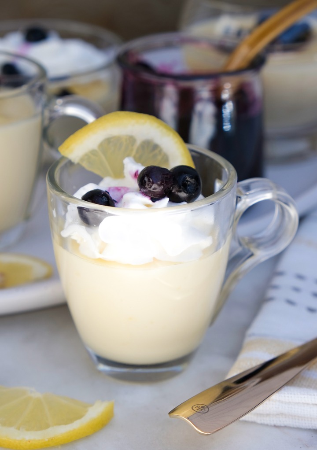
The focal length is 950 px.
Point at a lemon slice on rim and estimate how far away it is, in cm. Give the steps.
Position in the image: (126, 142)
Endpoints: (60, 146), (184, 143)
Span in pixels = sqrt((184 - 60)^2 + (146 - 143)^2) = 124 px
Actual span: about 4.5 cm
Depth = focal length * actual span / span in pixels = 950 * 4.5 / 124 = 34.5 cm
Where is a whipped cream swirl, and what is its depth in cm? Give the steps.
Position in the image: (141, 226)
Endpoints: (66, 217), (211, 234)
Span in pixels = sqrt((211 - 66)^2 + (234 - 217)^2) = 146 px
Actual span: about 4.9 cm
Depth = focal length * actual span / span in pixels = 950 * 4.9 / 146 = 31.9 cm
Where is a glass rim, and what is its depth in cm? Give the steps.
Position in the image: (131, 211)
Endpoints: (50, 191), (235, 186)
Span in pixels = sqrt((235 - 50)^2 + (191 - 186)^2) = 185 px
Actual span: about 6.3 cm
Depth = focal length * actual span / span in pixels = 950 * 6.3 / 185 = 32.4 cm
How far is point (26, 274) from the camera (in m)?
0.387
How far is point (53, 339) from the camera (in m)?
0.371
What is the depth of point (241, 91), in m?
0.413
